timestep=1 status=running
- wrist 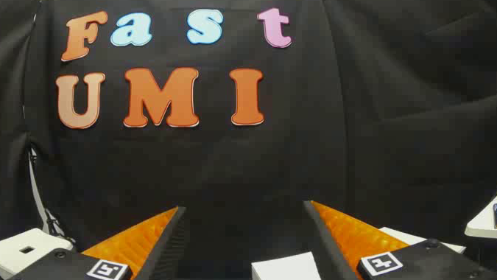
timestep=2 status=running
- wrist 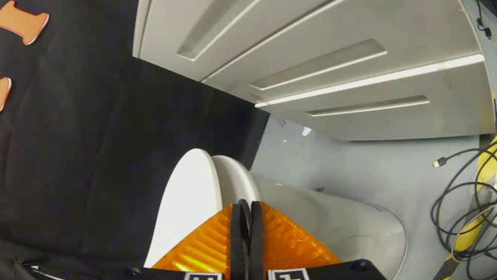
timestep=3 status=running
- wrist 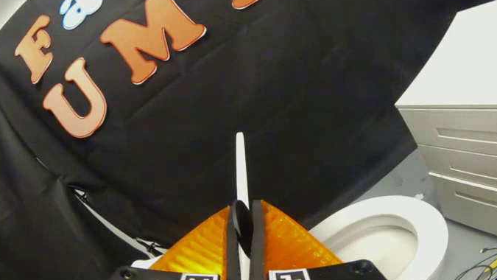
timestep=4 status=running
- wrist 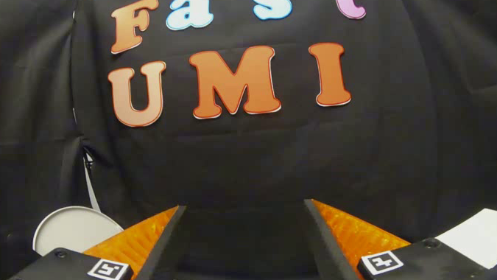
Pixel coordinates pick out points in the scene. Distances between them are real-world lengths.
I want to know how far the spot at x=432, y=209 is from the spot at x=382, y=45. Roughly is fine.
102 cm
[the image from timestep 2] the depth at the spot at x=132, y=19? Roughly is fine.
78 cm
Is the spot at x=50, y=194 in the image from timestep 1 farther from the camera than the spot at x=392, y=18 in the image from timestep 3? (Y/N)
Y
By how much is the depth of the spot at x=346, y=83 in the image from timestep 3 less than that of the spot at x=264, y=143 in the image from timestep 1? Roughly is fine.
20 cm
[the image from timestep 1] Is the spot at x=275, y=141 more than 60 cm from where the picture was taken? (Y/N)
Y
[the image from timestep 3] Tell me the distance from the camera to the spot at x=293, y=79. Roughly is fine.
94 cm
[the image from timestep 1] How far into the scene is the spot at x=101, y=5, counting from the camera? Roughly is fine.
96 cm
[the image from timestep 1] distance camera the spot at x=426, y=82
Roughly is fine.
80 cm
